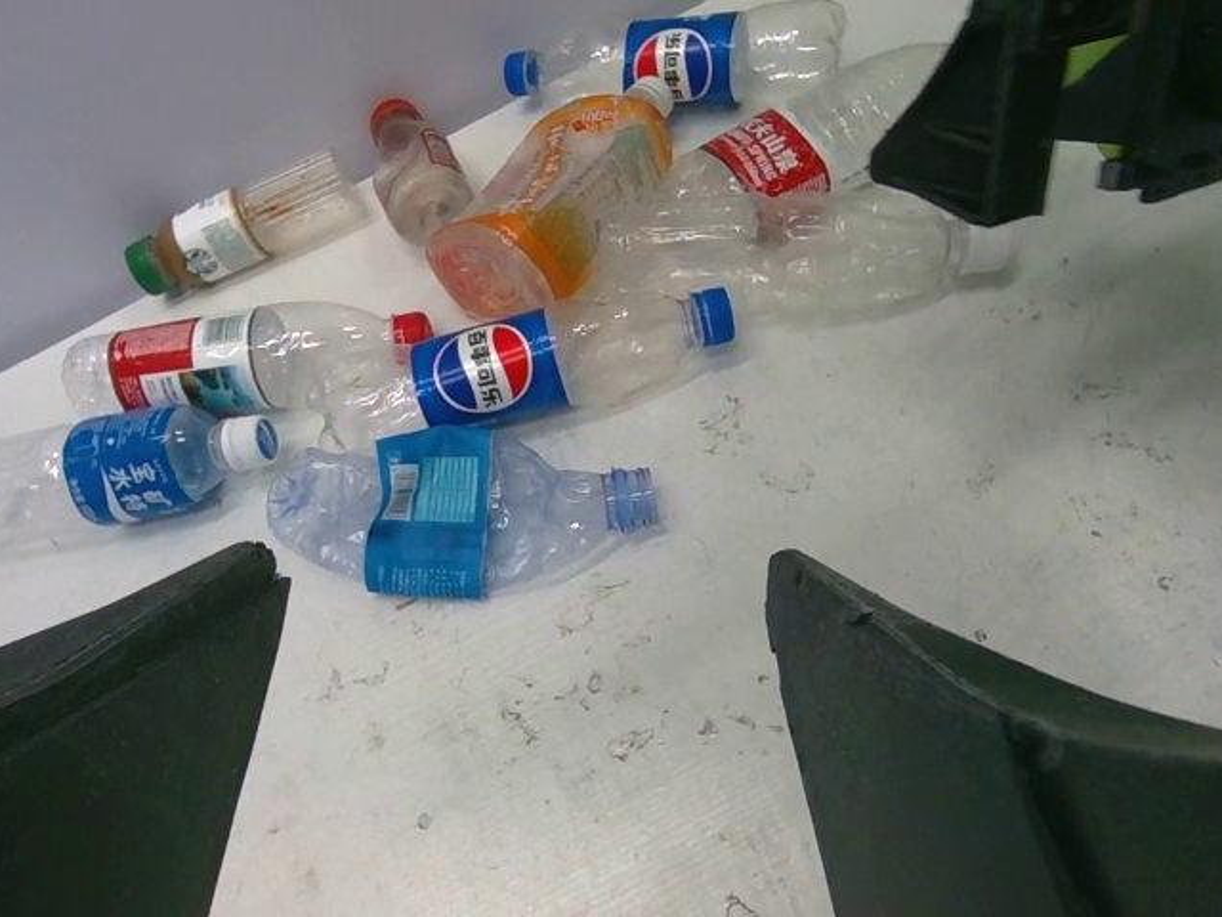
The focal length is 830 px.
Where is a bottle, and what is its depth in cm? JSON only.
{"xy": [121, 469], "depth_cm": 46.7}
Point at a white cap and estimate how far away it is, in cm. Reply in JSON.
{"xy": [245, 440], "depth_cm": 47.3}
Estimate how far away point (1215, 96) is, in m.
0.234
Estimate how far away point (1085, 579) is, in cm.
35.3
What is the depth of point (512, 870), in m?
0.355
